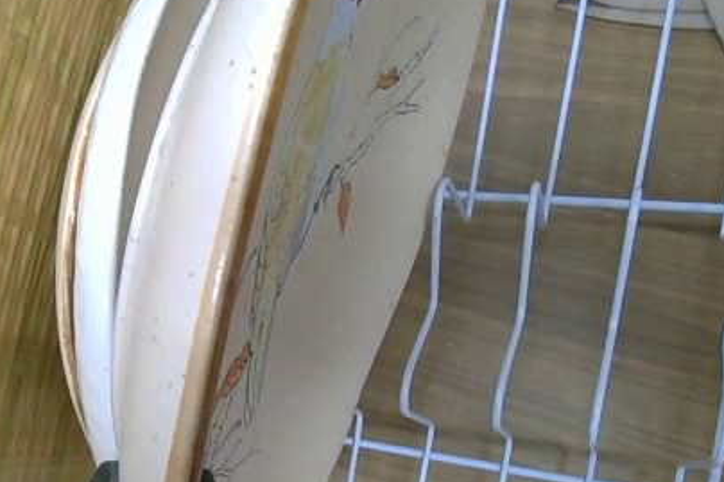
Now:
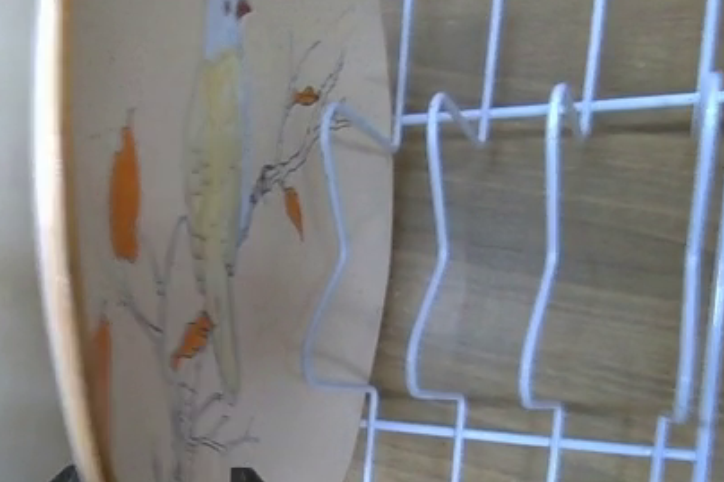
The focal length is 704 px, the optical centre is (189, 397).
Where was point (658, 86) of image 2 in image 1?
[689, 195]
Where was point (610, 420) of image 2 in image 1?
[628, 469]
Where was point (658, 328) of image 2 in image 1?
[674, 395]
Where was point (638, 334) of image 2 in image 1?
[657, 398]
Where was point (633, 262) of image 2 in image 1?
[656, 337]
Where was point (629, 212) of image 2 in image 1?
[656, 295]
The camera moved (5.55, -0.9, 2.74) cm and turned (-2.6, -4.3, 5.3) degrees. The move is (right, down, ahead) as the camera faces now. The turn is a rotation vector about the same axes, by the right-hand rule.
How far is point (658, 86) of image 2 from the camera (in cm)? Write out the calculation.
Match in image 1: (689, 195)
Lens distortion: too large to triangulate
Depth: about 23.7 cm
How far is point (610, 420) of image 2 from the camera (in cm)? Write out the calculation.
Match in image 1: (628, 469)
Lens distortion: small
With the camera's turn undone = (628, 469) rotated by (2.6, 4.3, -5.3) degrees = (708, 394)
Shift in x = 708 - 610 = 98 px
Pixels from centre = 708 - 189 = 519 px
Depth = (focal length * move right - pixels from centre * move ahead) / shift = (704 * 5.55 - 519 * 2.74) / 98 = (3907.2 - 1422.06) / 98 = 2485.14 / 98 = 25.4 cm
